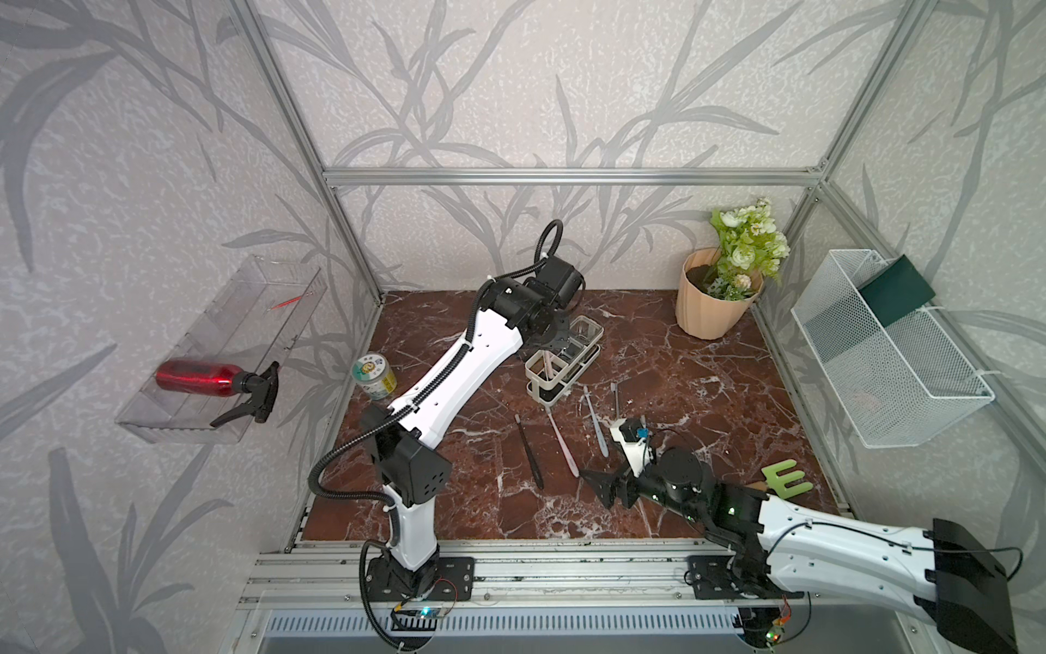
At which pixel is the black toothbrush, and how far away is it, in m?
(539, 477), 0.877 m
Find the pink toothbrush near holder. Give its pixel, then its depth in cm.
(572, 464), 88.6 cm
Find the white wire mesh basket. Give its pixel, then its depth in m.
(864, 313), 0.702 m
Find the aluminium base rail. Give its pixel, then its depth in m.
(511, 574), 0.763 m
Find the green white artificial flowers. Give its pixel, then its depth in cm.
(752, 249), 93.3 cm
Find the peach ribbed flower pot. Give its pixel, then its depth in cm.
(699, 312), 102.2 cm
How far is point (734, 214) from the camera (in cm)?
96.1
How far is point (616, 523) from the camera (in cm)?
81.7
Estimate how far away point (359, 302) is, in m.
1.194
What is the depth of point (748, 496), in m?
0.587
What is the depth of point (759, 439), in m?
0.932
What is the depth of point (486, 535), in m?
0.804
